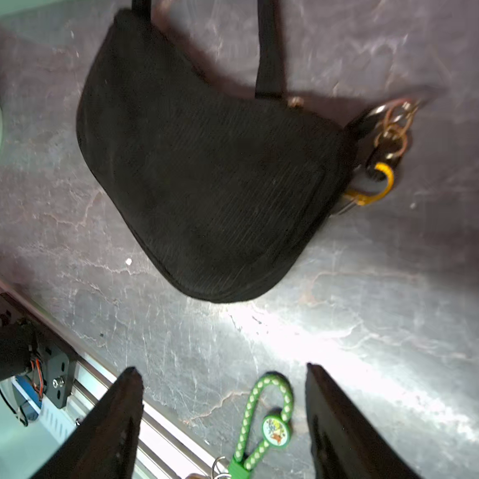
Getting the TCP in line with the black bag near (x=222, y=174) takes 0.1 centimetres right and 2.8 centimetres up.
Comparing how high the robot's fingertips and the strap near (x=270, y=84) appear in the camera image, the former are lower.
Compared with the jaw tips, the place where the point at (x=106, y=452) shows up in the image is lower.
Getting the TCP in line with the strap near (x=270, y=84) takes 3.6 centimetres right and 8.0 centimetres up.
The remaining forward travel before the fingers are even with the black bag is 12.8 centimetres.
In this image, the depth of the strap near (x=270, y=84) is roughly 20.9 centimetres.
